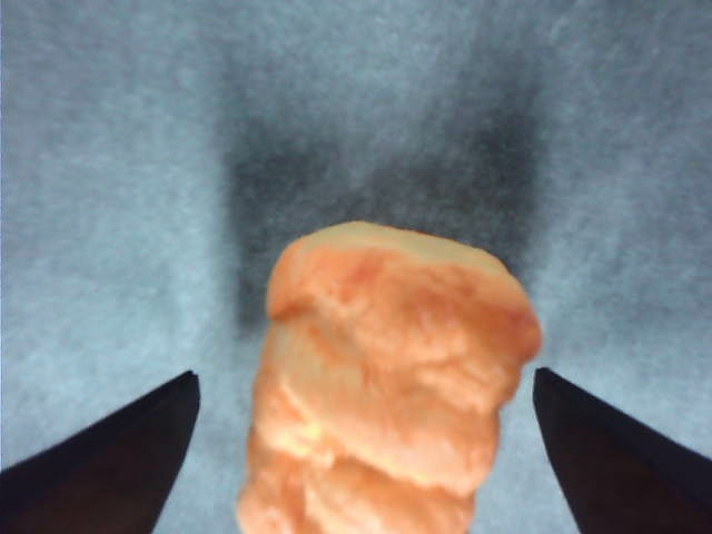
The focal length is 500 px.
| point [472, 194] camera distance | 12.3 cm. |
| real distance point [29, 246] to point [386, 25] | 11.1 cm. |
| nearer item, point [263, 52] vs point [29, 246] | Point [263, 52]. |
